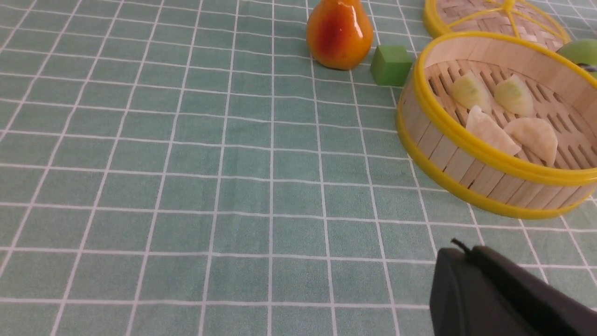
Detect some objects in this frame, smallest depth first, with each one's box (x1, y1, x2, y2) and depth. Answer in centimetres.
1. round bamboo steamer basket: [396, 31, 597, 219], 40.2 cm
2. white dumpling: [465, 105, 521, 156], 41.2 cm
3. white dumpling: [504, 118, 558, 166], 42.0 cm
4. orange ceramic vase: [306, 0, 374, 70], 47.2 cm
5. green block: [370, 45, 413, 86], 49.0 cm
6. round bamboo steamer basket: [423, 0, 571, 51], 60.8 cm

